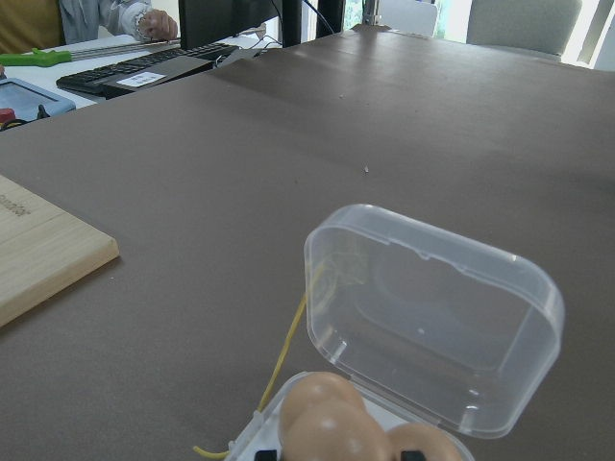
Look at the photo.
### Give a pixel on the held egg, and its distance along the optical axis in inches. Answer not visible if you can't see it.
(328, 427), 6.1 in

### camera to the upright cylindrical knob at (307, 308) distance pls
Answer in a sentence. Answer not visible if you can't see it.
not visible

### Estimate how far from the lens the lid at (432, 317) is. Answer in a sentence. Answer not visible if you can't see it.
Along the camera's viewing axis, the lid at (432, 317) is 7.7 in out.

